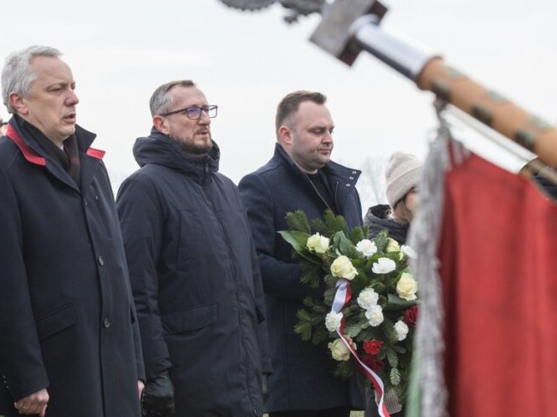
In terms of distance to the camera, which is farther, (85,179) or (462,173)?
(85,179)

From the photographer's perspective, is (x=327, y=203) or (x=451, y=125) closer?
(x=451, y=125)

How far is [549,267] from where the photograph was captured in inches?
156

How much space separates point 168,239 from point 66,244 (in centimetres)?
209

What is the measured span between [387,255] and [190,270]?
1.51 meters

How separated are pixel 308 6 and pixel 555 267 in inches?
26.3

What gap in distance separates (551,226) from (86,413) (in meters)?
6.02

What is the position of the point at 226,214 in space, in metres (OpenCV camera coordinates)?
(-0.29, 0.04, 12.45)

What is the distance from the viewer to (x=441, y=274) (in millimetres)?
4045

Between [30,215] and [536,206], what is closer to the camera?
[536,206]

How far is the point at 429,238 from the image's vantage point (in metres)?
3.98

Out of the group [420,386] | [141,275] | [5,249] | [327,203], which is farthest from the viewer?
[327,203]

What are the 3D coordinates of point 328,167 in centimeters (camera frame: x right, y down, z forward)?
(31, -26, 1407)

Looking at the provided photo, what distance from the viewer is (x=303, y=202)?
13652mm

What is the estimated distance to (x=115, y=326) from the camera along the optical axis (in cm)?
1020

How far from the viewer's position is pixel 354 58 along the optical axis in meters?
4.13

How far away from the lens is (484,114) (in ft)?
12.7

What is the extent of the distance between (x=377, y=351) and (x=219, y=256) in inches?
46.2

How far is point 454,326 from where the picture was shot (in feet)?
13.3

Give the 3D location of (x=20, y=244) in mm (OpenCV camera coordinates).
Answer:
(-1120, 158, 9848)

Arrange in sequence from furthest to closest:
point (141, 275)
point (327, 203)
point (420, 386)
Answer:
point (327, 203), point (141, 275), point (420, 386)

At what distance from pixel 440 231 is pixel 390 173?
34.0ft

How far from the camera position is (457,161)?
402 cm
